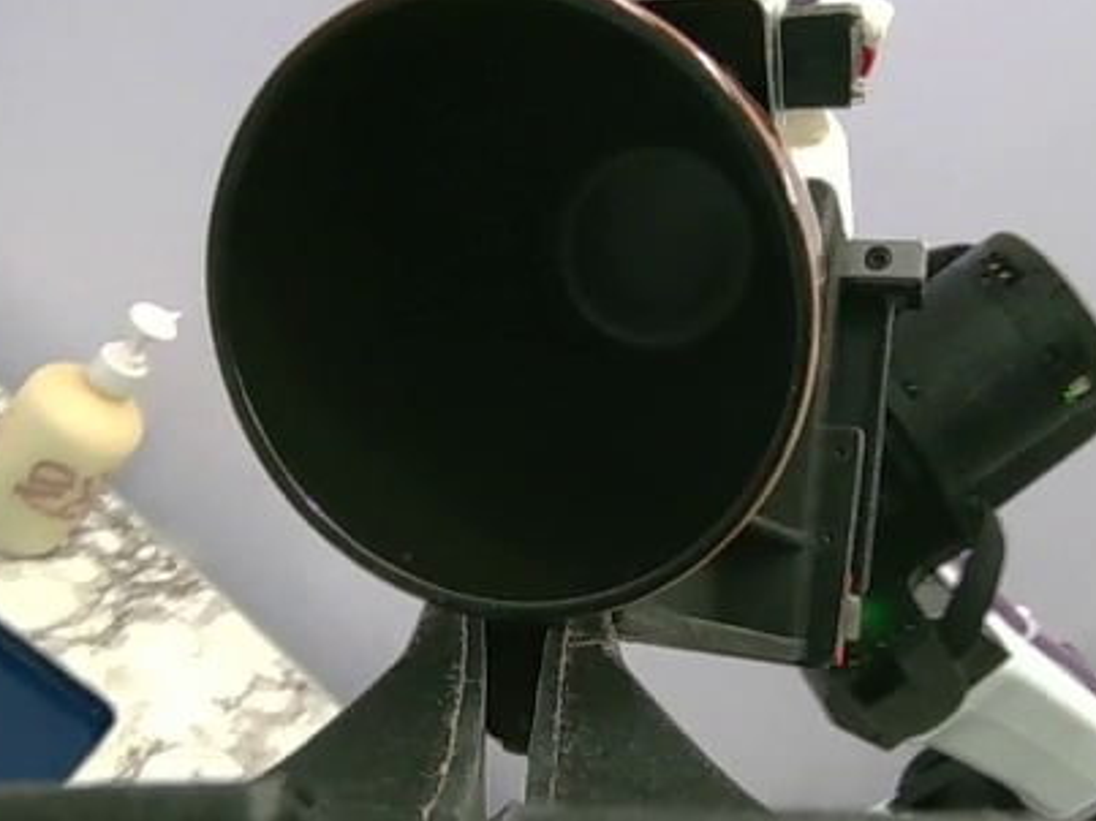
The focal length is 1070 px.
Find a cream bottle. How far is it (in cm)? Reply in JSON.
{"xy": [69, 425], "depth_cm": 65.0}
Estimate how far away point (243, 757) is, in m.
0.72
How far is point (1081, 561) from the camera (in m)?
0.76
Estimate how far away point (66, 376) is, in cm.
66.0
